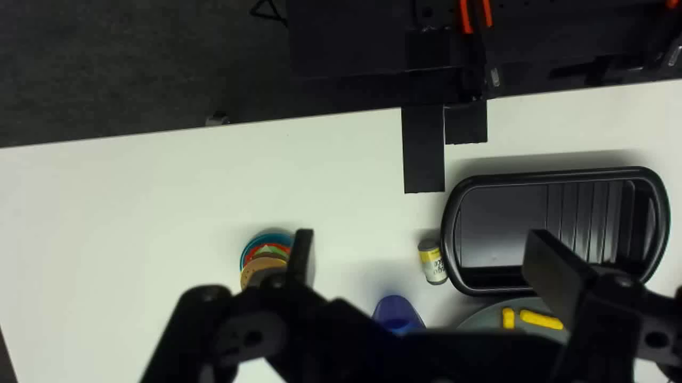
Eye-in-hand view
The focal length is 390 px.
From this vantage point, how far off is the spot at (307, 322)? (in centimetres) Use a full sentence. The camera is separated from the spot at (307, 322) by 9.3 cm.
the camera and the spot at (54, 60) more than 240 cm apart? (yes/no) no
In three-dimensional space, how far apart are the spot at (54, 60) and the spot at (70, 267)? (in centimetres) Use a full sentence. A straight line from the spot at (54, 60) to the spot at (70, 267) would be 108.7 cm long.
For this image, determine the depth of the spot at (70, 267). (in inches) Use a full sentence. Seen from the camera, the spot at (70, 267) lies at a depth of 21.9 in.
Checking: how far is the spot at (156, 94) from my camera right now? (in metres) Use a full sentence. The z-distance from the camera to the spot at (156, 94) is 1.311 m.
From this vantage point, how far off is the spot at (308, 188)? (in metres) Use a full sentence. Measured from the camera, the spot at (308, 188) is 0.509 m away.
